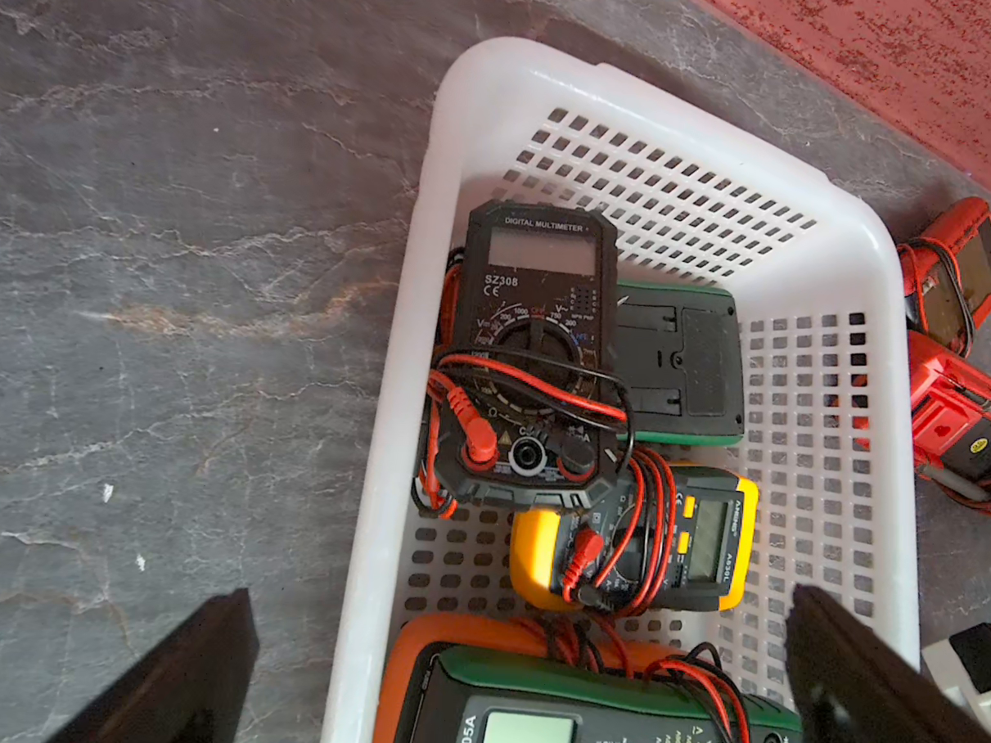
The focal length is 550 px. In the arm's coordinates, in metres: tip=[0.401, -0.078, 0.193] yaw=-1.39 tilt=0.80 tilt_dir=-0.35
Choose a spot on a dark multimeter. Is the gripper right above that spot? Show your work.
Dark multimeter: pixel (513, 727)
Where the gripper would land: (398, 539)
Offset right in the picture ~ 0.049 m
Offset up in the picture ~ -0.066 m
Picture right, in the arm's axes = (cos(yaw), sin(yaw)) = (cos(-1.39), sin(-1.39)) = (0.180, -0.984)
Picture up, in the arm's axes = (-sin(yaw), cos(yaw)) = (0.984, 0.180)
Move = offset right * picture right + offset up * picture up = 0.049 * (0.180, -0.984) + (-0.066) * (0.984, 0.180) = (-0.056, -0.060) m
Goal = tip + move = (0.401, -0.078) + (-0.056, -0.060) = (0.345, -0.138) m
Length of the move = sqrt((-0.056)**2 + (-0.060)**2) = 0.082 m
Lined up (within 0.02 m)? 0.082 >= 0.02, so no
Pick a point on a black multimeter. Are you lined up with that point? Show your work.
Black multimeter: pixel (540, 270)
Where the gripper would land: (398, 539)
Offset right in the picture ~ 0.062 m
Offset up in the picture ~ 0.088 m
Picture right, in the arm's axes = (cos(yaw), sin(yaw)) = (cos(-1.39), sin(-1.39)) = (0.180, -0.984)
Picture up, in the arm's axes = (-sin(yaw), cos(yaw)) = (0.984, 0.180)
Move = offset right * picture right + offset up * picture up = 0.062 * (0.180, -0.984) + 0.088 * (0.984, 0.180) = (0.098, -0.045) m
Goal = tip + move = (0.401, -0.078) + (0.098, -0.045) = (0.499, -0.123) m
Length of the move = sqrt(0.098**2 + (-0.045)**2) = 0.108 m
Lined up (within 0.02 m)? 0.108 >= 0.02, so no
